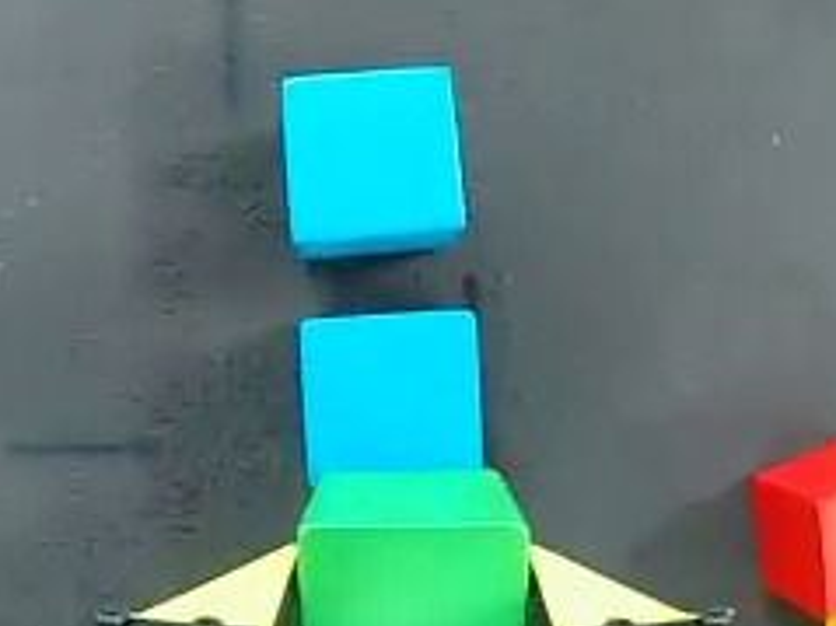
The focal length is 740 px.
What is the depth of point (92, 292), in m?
0.15
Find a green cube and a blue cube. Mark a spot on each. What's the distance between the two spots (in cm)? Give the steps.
Green cube: at (414, 557), depth ≈ 9.0 cm
Blue cube: at (372, 148), depth ≈ 12.7 cm
Offset in the image plane ≈ 5.9 cm
Depth offset = 12.7 − 9.0 = 3.7 cm
Total distance = √(offset in the image plane² + depth offset²) = √(5.9² + 3.7²) = 7.0 cm
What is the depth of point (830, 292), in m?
0.16
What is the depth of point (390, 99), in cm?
12.8
